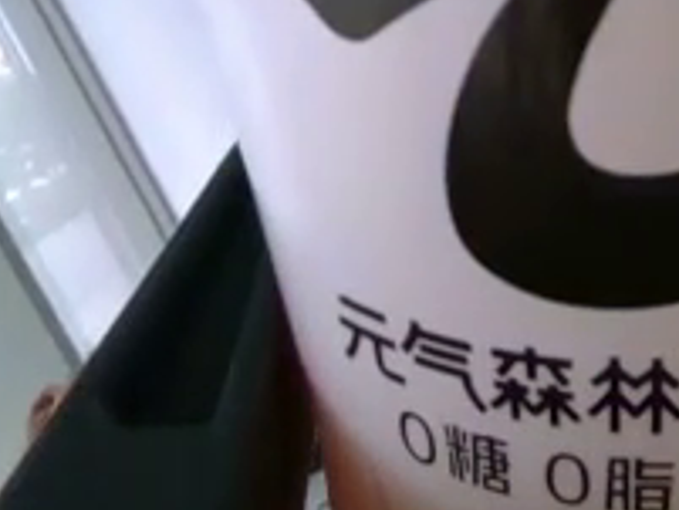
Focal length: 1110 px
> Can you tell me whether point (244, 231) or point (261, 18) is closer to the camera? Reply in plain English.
Point (261, 18) is closer.
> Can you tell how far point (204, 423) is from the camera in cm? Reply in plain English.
About 8.7 cm from the camera.
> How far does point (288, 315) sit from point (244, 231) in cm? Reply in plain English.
About 1.4 cm apart.
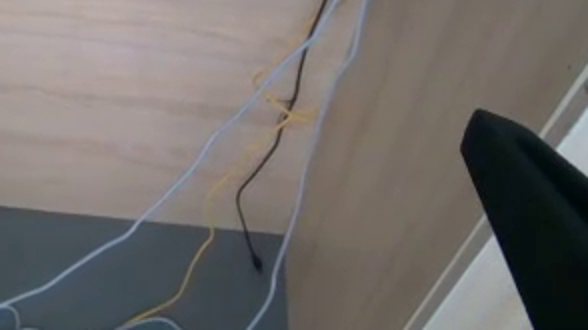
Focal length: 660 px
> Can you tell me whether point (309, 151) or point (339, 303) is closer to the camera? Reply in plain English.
Point (339, 303) is closer.
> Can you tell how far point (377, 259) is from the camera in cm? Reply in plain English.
About 79.1 cm from the camera.
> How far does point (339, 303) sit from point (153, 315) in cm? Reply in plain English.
About 36.8 cm apart.
